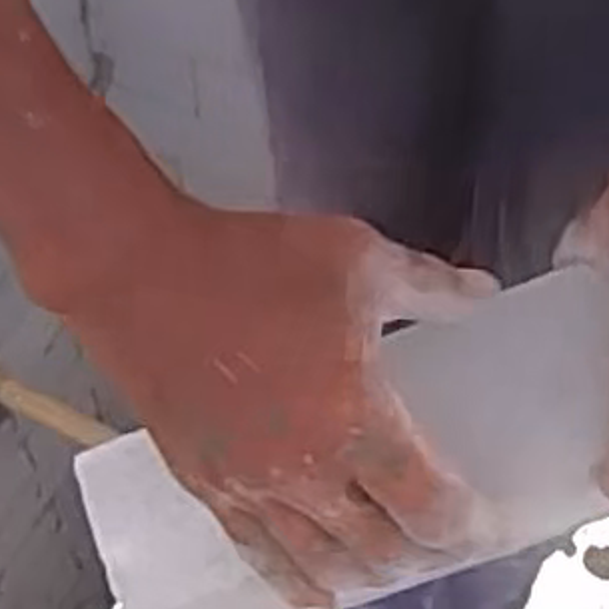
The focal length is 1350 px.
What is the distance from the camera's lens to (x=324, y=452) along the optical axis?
426 mm

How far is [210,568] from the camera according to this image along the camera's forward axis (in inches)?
20.24

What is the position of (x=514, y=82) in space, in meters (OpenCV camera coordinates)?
(0.098, -0.103, 0.654)

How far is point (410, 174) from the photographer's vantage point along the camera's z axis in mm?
748

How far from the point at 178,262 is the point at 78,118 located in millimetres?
54

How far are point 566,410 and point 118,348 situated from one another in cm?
17.1

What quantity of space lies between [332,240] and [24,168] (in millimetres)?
101

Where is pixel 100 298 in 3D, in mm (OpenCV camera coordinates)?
(-65, -2, 432)

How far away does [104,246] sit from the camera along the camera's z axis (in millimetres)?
428

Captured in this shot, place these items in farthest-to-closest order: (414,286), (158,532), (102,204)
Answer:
1. (158,532)
2. (414,286)
3. (102,204)

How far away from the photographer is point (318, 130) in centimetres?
72.9

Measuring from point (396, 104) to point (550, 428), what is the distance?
25.1 cm

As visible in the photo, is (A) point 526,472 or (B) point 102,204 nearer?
(B) point 102,204

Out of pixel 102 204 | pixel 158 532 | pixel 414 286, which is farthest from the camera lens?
pixel 158 532

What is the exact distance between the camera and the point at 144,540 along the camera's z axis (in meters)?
0.521

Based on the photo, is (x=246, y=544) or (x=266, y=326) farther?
(x=246, y=544)

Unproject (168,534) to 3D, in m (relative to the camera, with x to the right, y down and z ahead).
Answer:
(-0.053, 0.090, 0.520)

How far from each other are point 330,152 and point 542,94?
140 mm

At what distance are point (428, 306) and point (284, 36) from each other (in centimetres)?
25.9

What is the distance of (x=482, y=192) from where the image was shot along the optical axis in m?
0.712

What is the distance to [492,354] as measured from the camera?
51.1 centimetres

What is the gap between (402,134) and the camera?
0.719 metres

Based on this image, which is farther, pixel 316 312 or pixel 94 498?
pixel 94 498
